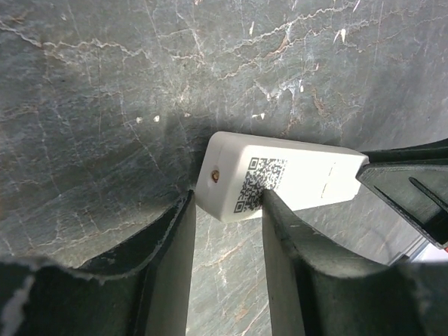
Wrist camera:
Question: you're the gripper. is the white remote at <252, 164> less than 0.04 meters from your fingertips?
Answer: Yes.

